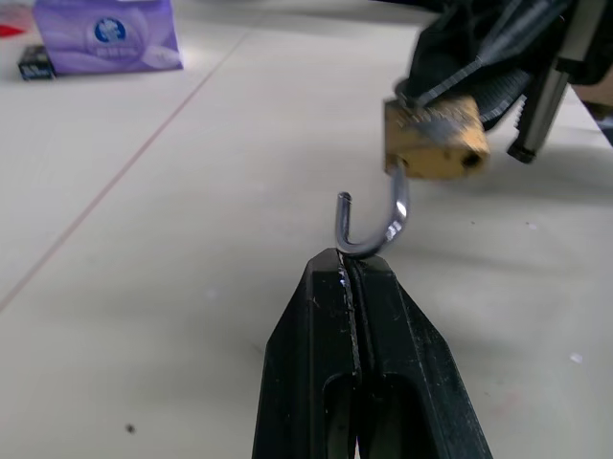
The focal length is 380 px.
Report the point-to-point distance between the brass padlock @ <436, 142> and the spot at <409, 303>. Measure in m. 0.041 metres
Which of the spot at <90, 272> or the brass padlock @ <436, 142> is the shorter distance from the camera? the brass padlock @ <436, 142>
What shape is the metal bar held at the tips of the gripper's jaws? It is curved like a hook or a letter U.
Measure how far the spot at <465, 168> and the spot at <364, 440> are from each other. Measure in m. 0.066 metres
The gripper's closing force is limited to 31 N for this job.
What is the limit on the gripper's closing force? 31 N
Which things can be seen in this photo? Gripper jaws, padlock, purple packet, small black box, white table
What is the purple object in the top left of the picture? It looks like a soft purple plastic packet, like a pack of tissues.
